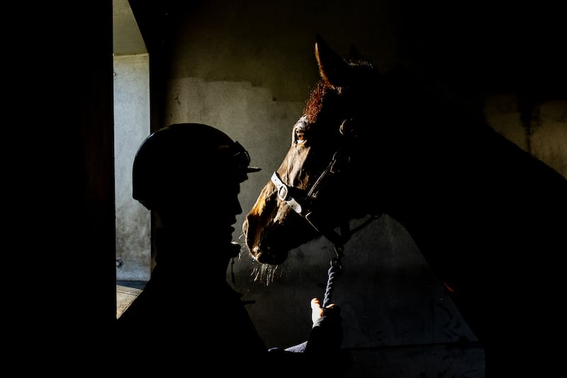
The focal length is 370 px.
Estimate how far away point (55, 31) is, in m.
0.873
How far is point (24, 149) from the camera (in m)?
0.795
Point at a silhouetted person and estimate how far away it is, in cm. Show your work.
Position in the image: (200, 266)
Opposite edges: (166, 128), (232, 374)
Apparent size = √((232 − 166)² + (374 − 128)²) = 255 px
Physical size ≈ 58.8 cm
Depth = focal length × physical size ÷ apparent size = 370 × 58.8 ÷ 255 = 85.3 cm
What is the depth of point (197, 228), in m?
0.857
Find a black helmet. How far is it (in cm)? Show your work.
Position in the image: (186, 160)
Opposite edges: (132, 173), (244, 149)
Apparent size = √((244 − 132)² + (173 − 149)²) = 115 px
Physical size ≈ 28.0 cm
Depth = focal length × physical size ÷ apparent size = 370 × 28.0 ÷ 115 = 90.1 cm
